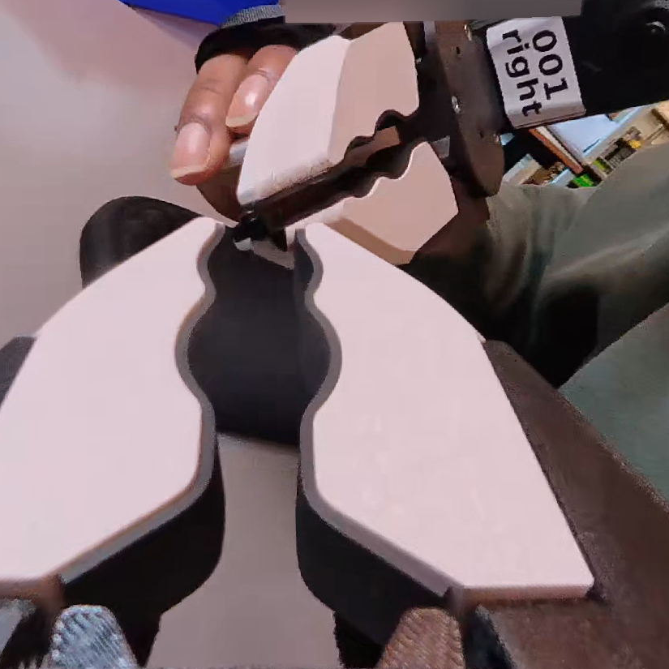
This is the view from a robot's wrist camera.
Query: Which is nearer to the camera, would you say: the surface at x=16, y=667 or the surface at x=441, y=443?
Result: The surface at x=16, y=667.
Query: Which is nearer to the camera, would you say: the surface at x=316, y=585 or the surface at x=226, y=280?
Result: The surface at x=316, y=585.
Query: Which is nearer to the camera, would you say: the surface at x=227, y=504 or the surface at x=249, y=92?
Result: The surface at x=249, y=92.
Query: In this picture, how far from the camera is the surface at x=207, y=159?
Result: About 17.6 cm.
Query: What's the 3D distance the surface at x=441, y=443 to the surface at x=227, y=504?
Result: About 18.5 cm.
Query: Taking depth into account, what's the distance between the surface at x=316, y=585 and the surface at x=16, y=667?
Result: About 3.2 cm.
